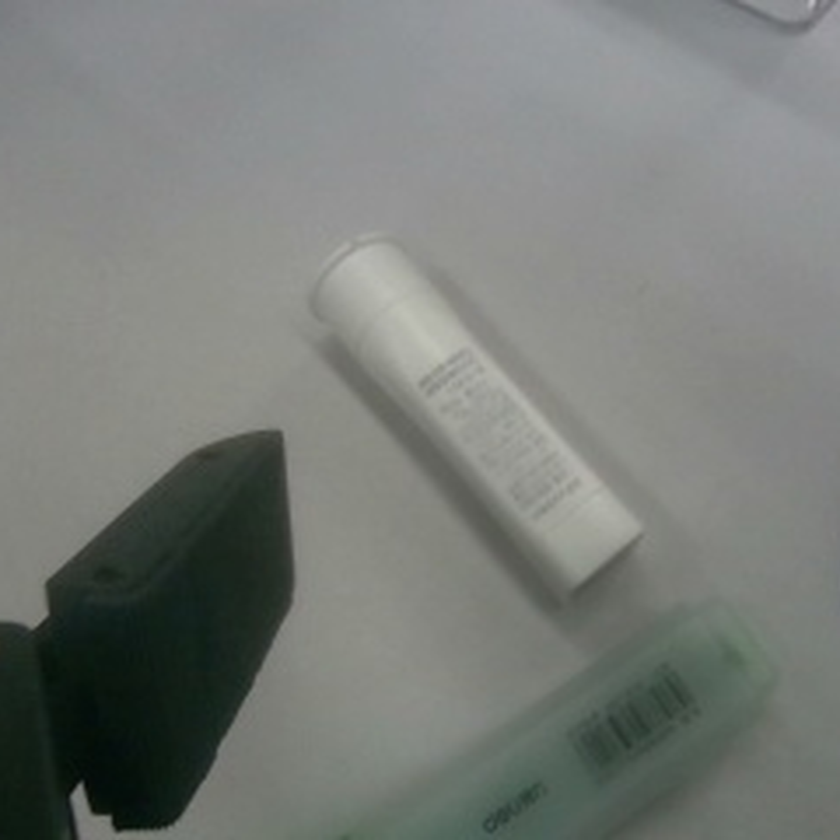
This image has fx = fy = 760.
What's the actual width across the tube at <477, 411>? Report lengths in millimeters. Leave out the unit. 20
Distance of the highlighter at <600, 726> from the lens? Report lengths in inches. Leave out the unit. 5.3
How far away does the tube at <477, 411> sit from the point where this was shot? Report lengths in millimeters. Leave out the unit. 154
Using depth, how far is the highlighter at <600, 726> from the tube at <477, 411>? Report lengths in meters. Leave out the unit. 0.063
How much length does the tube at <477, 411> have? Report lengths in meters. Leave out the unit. 0.086
